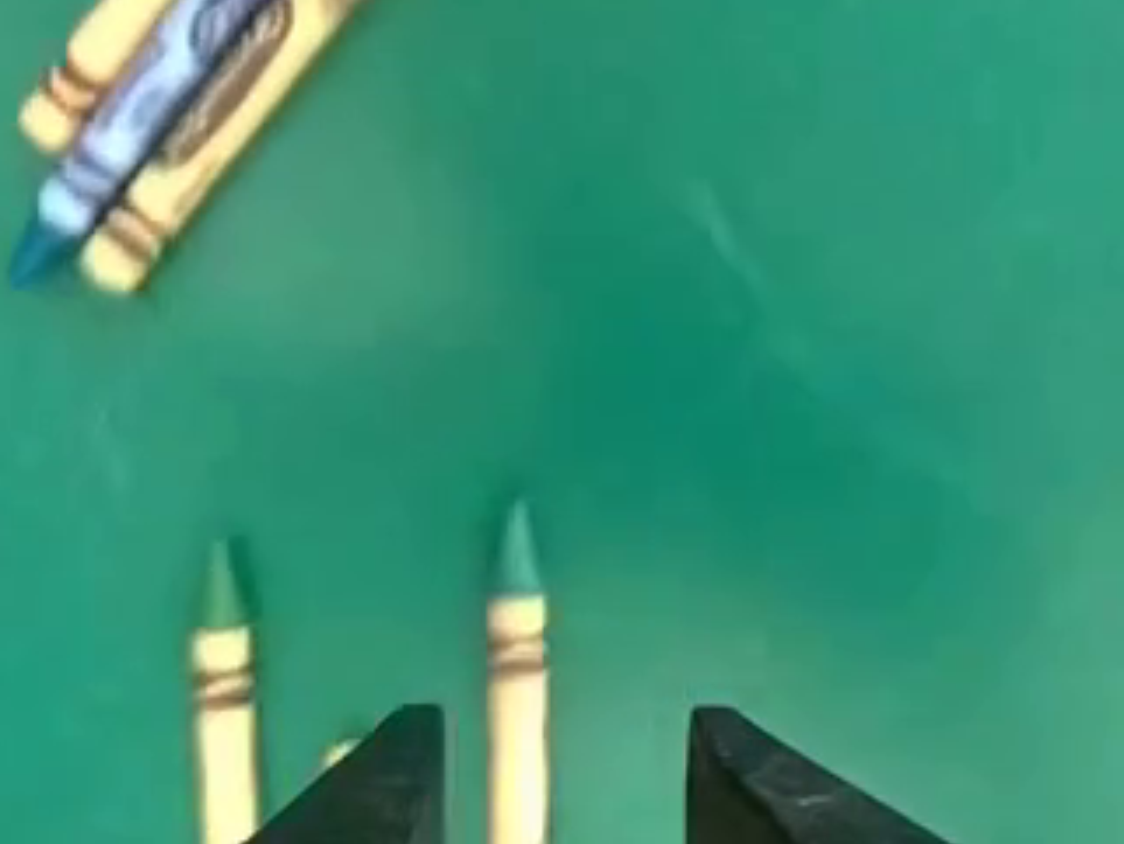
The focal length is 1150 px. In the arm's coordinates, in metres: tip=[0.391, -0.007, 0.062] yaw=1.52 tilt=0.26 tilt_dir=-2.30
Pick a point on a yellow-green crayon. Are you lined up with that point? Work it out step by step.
Yellow-green crayon: pixel (523, 604)
Going straight down, the gripper lands at: (633, 624)
Error right in the image ≈ -0.015 m
Error up in the image ≈ 0.003 m
Image right, in the arm's axes = (cos(yaw), sin(yaw)) = (cos(1.52), sin(1.52)) = (0.051, 0.999)
Image up, in the arm's axes = (-sin(yaw), cos(yaw)) = (-0.999, 0.051)
Move = error right × image right + error up × image up = -0.015 × (0.051, 0.999) + 0.003 × (-0.999, 0.051) = (-0.004, -0.015) m
New position = tip + move = (0.391, -0.007) + (-0.004, -0.015) = (0.387, -0.022) m
Distance to move = √((-0.004)² + (-0.015)²) = 0.016 m
Lined up (within 0.02 m)? 0.016 < 0.02, so yes
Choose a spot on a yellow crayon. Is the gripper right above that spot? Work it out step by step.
Yellow crayon: pixel (288, 36)
Going straight down, the gripper lands at: (633, 624)
Error right in the image ≈ -0.047 m
Error up in the image ≈ 0.081 m
Image right, in the arm's axes = (cos(yaw), sin(yaw)) = (cos(1.52), sin(1.52)) = (0.051, 0.999)
Image up, in the arm's axes = (-sin(yaw), cos(yaw)) = (-0.999, 0.051)
Move = error right × image right + error up × image up = -0.047 × (0.051, 0.999) + 0.081 × (-0.999, 0.051) = (-0.083, -0.043) m
New position = tip + move = (0.391, -0.007) + (-0.083, -0.043) = (0.308, -0.050) m
Distance to move = √((-0.083)² + (-0.043)²) = 0.093 m
Lined up (within 0.02 m)? 0.093 ≥ 0.02, so no
